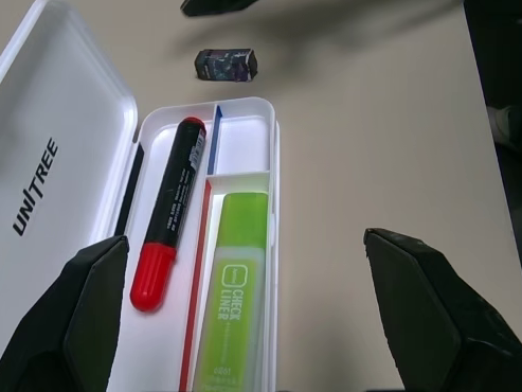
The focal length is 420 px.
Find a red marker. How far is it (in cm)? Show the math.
Location: (168, 215)
Edge pixels: (153, 210), (184, 219)
Apparent span = sqrt((184 - 153)^2 + (219 - 210)^2) = 32 px
True span ≈ 1.7 cm
Distance from the camera = focal length * true span / apparent span = 420 * 1.7 / 32 = 22.3 cm
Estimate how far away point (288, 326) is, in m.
0.190
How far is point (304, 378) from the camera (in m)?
0.176
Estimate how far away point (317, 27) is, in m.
0.311
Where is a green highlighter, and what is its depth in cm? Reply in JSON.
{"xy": [235, 304], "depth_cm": 18.5}
